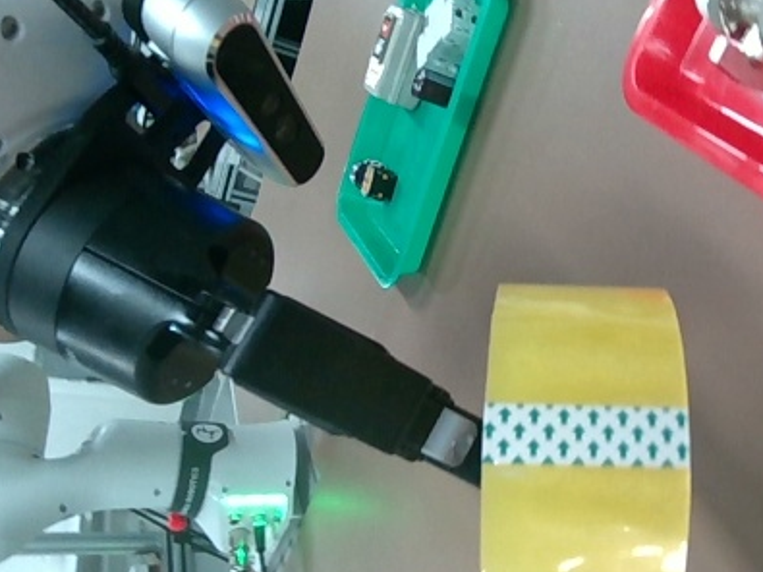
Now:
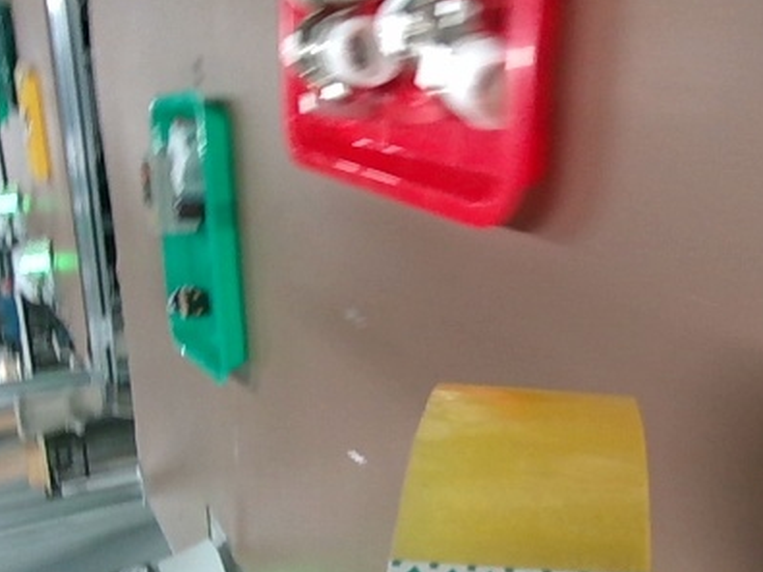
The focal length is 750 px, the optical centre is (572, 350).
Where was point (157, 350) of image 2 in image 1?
[300, 202]
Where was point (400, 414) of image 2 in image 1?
hidden
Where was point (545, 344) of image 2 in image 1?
out of view
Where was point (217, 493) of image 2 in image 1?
hidden
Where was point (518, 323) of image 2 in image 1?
out of view
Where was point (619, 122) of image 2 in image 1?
out of view
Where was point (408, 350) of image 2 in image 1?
[691, 387]
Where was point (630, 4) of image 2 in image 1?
out of view
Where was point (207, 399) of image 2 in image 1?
[346, 282]
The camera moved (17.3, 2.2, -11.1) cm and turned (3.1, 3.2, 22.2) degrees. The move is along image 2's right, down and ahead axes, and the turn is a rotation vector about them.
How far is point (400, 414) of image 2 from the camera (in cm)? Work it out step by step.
Match in image 1: hidden, so can't triangulate
Depth by eye ≈ 57.4 cm
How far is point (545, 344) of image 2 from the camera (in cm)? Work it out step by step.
Match in image 1: out of view, so can't triangulate
Depth by eye ≈ 41.8 cm
